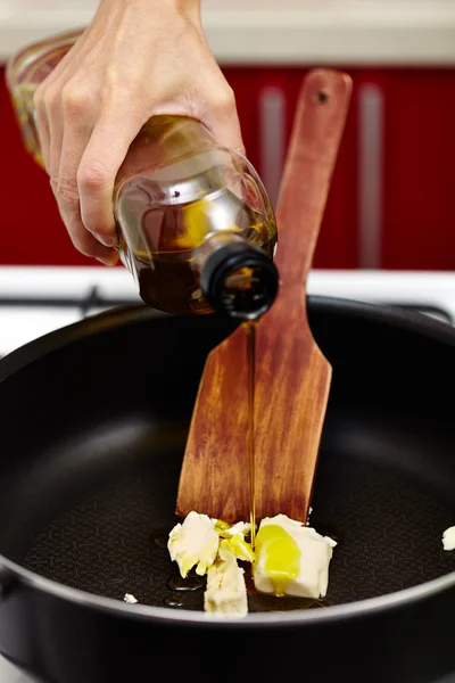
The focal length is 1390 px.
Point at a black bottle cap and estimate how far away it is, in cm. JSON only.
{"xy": [240, 280], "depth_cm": 62.2}
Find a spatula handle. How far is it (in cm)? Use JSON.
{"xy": [309, 170], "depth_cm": 83.6}
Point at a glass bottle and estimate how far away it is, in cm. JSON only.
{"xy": [175, 206], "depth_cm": 65.0}
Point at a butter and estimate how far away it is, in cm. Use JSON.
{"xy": [291, 558], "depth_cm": 67.0}
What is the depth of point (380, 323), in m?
0.792
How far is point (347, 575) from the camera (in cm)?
69.6
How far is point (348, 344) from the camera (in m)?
0.813
